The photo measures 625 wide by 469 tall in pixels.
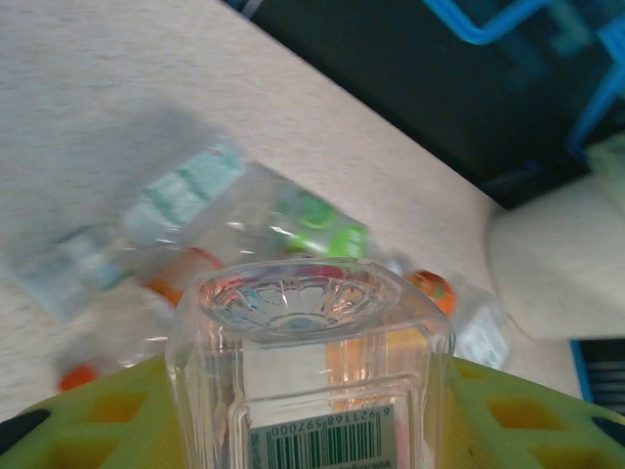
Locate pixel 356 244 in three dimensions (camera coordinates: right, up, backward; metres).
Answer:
(0.039, -0.009, -0.336)

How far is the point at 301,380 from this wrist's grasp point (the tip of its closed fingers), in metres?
0.030

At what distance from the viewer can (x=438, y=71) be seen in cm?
49.3

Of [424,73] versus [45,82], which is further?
[424,73]

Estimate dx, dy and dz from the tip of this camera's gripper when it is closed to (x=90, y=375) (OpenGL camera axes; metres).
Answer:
(-0.124, -0.044, -0.114)

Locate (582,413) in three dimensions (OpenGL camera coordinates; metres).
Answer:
(0.045, -0.030, -0.063)

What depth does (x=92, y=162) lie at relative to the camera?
10.81 inches

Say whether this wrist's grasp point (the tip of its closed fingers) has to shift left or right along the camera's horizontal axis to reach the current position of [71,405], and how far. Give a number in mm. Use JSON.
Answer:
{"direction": "left", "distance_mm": 43}

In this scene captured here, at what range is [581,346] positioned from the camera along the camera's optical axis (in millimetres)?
740

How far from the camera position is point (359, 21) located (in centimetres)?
44.1

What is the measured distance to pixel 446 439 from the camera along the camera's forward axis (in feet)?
0.252

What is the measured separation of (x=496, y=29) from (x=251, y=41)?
28.4cm

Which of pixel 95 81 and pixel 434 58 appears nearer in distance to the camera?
pixel 95 81

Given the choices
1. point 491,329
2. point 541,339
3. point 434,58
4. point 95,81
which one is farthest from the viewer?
point 541,339

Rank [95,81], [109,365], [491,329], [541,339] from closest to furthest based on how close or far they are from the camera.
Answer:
[109,365] → [95,81] → [491,329] → [541,339]

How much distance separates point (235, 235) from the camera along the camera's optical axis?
273 millimetres

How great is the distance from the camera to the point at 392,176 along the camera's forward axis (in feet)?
1.684

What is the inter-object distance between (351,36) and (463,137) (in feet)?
0.811

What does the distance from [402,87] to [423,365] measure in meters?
0.510

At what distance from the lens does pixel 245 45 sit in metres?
0.419

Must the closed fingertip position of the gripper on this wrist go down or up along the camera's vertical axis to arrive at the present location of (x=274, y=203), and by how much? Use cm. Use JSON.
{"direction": "up", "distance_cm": 5.8}

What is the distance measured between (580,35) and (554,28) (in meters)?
0.034

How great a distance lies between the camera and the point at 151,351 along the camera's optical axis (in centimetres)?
21.8

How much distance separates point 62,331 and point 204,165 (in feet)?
0.446

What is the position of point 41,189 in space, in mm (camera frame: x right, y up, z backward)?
(-179, 30, -248)

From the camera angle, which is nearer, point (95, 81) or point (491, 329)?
point (95, 81)

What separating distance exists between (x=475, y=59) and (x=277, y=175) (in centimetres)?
30.1
